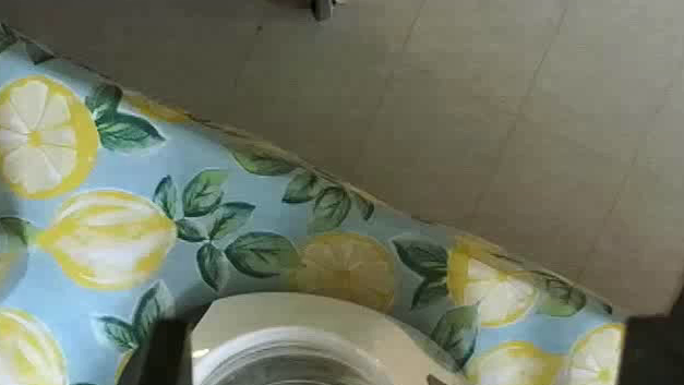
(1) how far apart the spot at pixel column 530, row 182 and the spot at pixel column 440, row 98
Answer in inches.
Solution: The distance is about 8.7 inches.
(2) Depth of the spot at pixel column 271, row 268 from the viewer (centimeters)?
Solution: About 56.5 centimeters.
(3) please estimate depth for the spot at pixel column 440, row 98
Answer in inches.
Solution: Somewhere near 54.4 inches.
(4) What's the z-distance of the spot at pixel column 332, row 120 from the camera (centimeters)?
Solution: The spot at pixel column 332, row 120 sits about 135.0 centimeters away.
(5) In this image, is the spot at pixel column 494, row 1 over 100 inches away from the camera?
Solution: nope
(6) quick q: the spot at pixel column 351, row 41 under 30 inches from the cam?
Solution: nope
